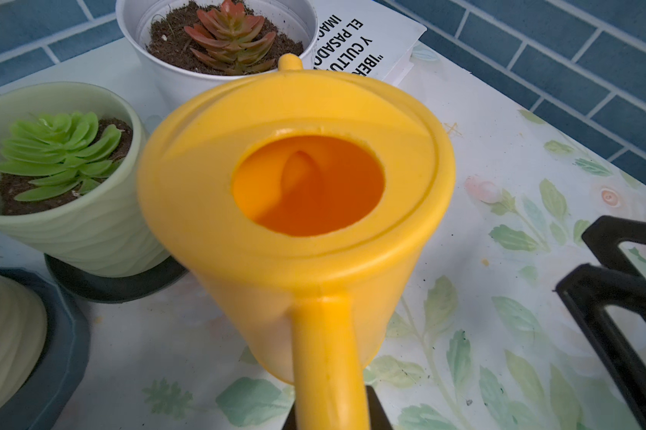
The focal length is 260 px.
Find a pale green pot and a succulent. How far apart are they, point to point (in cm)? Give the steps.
Pale green pot: at (93, 232), depth ≈ 14.5 cm
Succulent: at (47, 150), depth ≈ 14.7 cm
Difference in the image plane ≈ 5.3 cm
Depth difference = 14.7 − 14.5 = 0.2 cm
Straight-line distance = √(difference in the image plane² + depth difference²) = √(5.3² + 0.2²) = 5.3 cm
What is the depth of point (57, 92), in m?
0.161
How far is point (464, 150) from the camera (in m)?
0.320
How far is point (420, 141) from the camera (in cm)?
7.7
